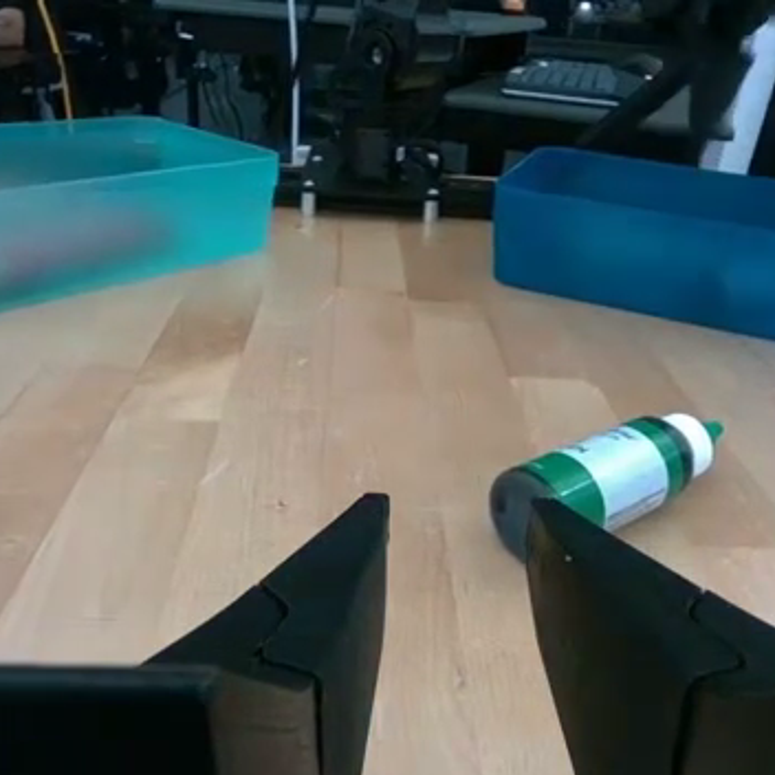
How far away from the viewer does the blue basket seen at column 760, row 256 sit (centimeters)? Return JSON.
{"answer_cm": 43.2}
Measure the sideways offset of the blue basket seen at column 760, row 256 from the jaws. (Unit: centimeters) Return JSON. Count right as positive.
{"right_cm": 21.6}
